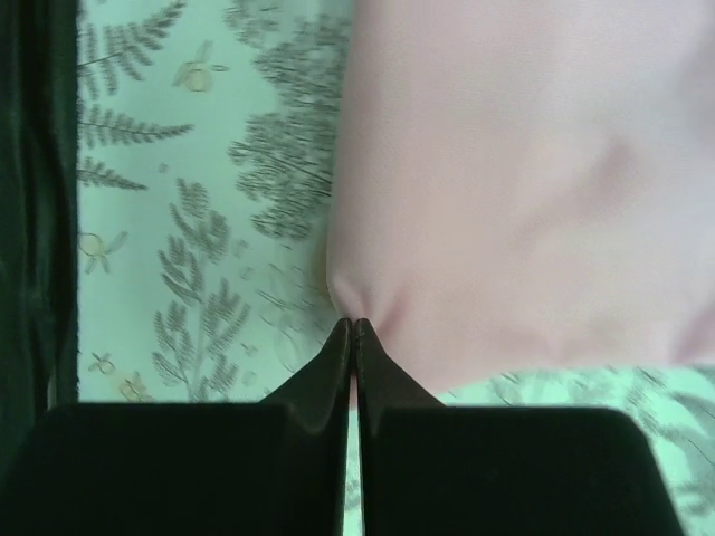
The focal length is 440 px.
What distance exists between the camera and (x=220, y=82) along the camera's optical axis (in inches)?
6.02

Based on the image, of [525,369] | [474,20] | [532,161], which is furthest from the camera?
[525,369]

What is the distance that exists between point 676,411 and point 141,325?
0.862 ft

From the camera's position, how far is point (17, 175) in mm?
155

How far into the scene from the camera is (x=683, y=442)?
0.23 meters

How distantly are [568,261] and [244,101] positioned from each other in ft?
0.47

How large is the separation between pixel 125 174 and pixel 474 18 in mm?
135

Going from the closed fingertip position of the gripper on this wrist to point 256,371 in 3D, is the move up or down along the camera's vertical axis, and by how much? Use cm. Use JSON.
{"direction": "down", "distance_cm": 2.3}

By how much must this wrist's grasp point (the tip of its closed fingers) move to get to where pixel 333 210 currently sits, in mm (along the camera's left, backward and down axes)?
(8, -21, -43)

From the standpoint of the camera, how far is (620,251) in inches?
7.31

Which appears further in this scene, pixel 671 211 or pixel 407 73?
pixel 671 211

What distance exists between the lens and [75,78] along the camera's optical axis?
0.15 meters

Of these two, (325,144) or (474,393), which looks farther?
(474,393)

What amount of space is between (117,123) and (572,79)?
16.5cm

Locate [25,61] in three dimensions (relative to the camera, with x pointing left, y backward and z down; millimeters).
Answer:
(112, -146, -71)

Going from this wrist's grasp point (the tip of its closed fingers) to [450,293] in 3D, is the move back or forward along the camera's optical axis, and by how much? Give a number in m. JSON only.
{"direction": "forward", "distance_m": 0.036}

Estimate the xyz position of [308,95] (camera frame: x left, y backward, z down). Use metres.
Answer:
(0.018, -0.158, -0.064)

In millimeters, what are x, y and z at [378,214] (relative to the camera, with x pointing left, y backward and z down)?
(-8, -169, -22)

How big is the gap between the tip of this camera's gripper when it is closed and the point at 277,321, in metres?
0.05

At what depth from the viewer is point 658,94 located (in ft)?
0.54

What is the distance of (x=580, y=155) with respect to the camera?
0.17 metres

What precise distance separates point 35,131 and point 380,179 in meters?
0.12

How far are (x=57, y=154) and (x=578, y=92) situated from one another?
0.19 metres

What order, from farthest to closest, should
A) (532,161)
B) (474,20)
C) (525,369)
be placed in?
(525,369) > (532,161) > (474,20)

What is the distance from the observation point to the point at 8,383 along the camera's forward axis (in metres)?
0.18

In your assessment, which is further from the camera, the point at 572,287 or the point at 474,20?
the point at 572,287

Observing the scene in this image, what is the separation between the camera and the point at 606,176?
0.17 metres
